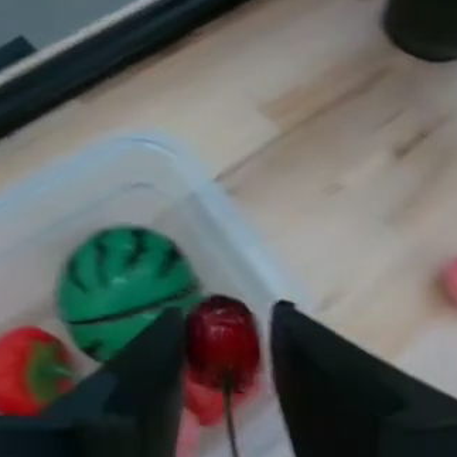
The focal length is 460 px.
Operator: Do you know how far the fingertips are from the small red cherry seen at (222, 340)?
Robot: About 0.8 cm
